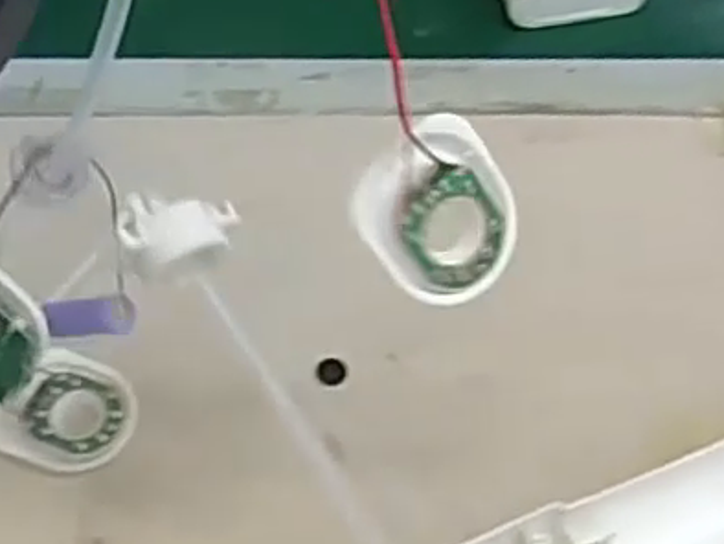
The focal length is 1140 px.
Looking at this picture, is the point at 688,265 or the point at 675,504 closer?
the point at 675,504

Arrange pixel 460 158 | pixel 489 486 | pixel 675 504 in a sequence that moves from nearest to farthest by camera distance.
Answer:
1. pixel 460 158
2. pixel 675 504
3. pixel 489 486

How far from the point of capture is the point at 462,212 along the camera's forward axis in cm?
36.3

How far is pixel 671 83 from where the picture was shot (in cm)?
58.3

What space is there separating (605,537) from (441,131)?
6.54 inches

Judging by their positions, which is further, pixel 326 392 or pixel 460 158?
pixel 326 392

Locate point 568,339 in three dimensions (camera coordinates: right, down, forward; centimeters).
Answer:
(8.7, 2.8, 48.9)

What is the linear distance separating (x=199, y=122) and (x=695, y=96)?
255 mm

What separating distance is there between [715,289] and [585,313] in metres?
0.059

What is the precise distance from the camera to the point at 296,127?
1.659 feet

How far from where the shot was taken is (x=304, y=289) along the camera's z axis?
49.5cm

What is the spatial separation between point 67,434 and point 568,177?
9.75 inches

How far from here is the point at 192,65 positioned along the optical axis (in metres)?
0.596

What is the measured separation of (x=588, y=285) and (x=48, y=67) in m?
0.301

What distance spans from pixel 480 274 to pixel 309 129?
0.166m

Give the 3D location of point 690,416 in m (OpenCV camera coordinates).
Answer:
(0.135, 0.059, 0.481)

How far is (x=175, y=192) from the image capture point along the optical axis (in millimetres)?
488

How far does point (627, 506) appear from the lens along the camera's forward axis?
42.7cm

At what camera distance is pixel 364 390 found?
0.487 metres

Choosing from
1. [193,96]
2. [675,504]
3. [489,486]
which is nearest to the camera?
[675,504]

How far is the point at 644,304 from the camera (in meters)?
0.487

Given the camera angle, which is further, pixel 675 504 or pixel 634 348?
pixel 634 348

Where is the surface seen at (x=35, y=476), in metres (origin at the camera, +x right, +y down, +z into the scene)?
(-0.129, 0.081, 0.446)
